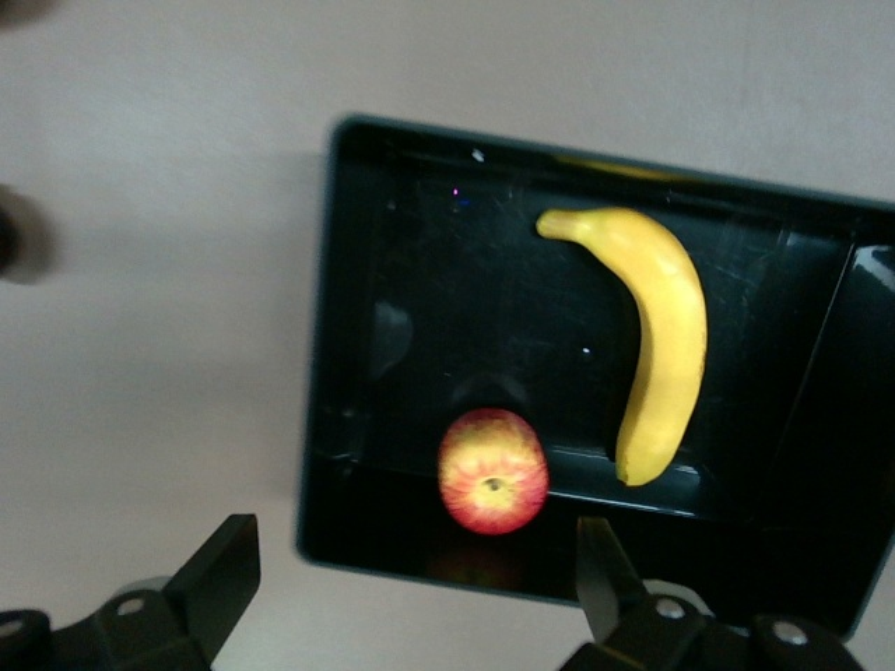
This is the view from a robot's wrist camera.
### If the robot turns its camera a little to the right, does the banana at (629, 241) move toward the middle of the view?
Yes

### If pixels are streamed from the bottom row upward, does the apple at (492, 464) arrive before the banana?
Yes

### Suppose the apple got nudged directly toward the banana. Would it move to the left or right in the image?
Right

